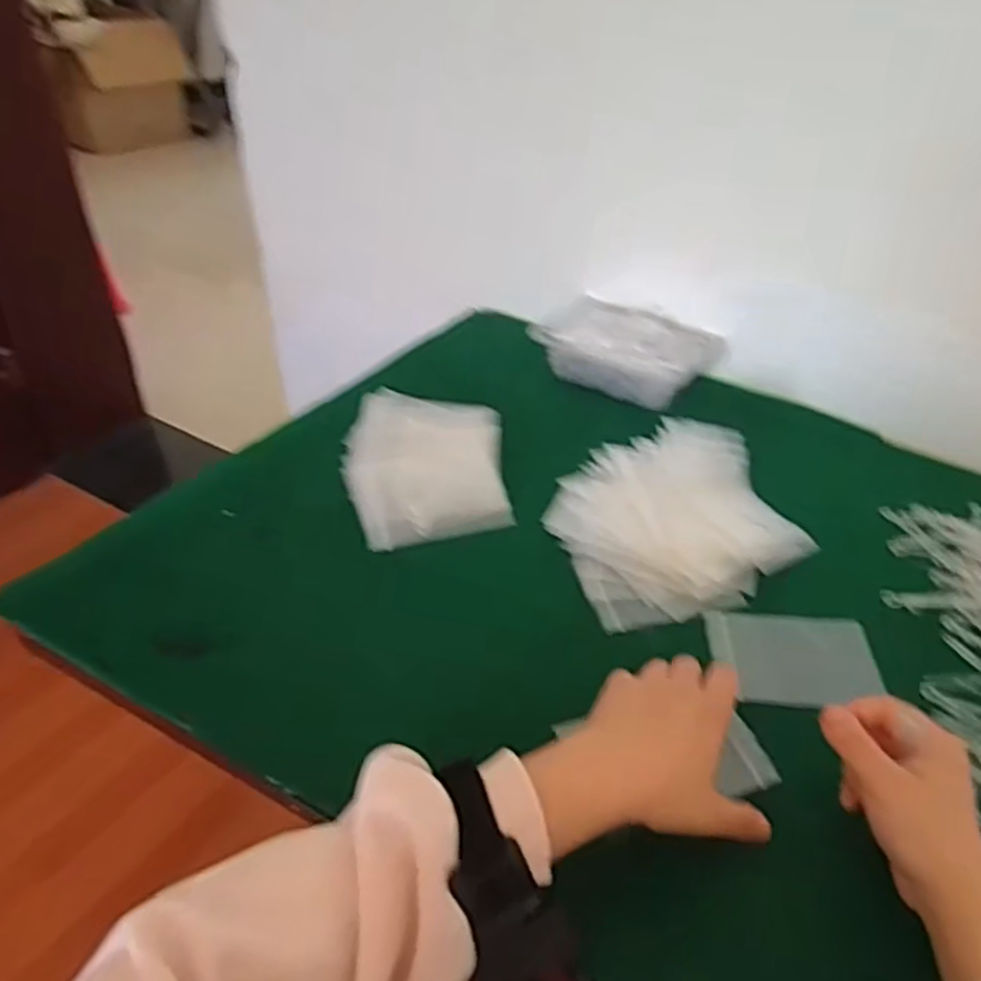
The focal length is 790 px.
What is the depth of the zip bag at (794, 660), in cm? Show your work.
Opposite edges: (711, 657), (878, 667)
Actual span ≈ 12.1 cm
Span in the image = sqrt((878 - 711)^2 + (667 - 657)^2) = 167 px
Distance from the camera = focal length * actual span / span in the image = 790 * 12.1 / 167 = 57.2 cm
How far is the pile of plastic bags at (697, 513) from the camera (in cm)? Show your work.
Opposite edges: (573, 568), (747, 448)
Actual span ≈ 17.8 cm
Span in the image = sqrt((747 - 573)^2 + (568 - 448)^2) = 211 px
Distance from the camera = focal length * actual span / span in the image = 790 * 17.8 / 211 = 66.6 cm
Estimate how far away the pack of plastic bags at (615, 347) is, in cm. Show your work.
Opposite edges: (540, 321), (697, 377)
Actual span ≈ 18.4 cm
Span in the image = sqrt((697 - 540)^2 + (377 - 321)^2) = 167 px
Distance from the camera = focal length * actual span / span in the image = 790 * 18.4 / 167 = 87.0 cm
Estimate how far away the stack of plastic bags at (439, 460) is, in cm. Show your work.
Opposite edges: (342, 470), (502, 470)
Actual span ≈ 14.2 cm
Span in the image = 502 - 342 = 160 px
Distance from the camera = focal length * actual span / span in the image = 790 * 14.2 / 160 = 70.1 cm
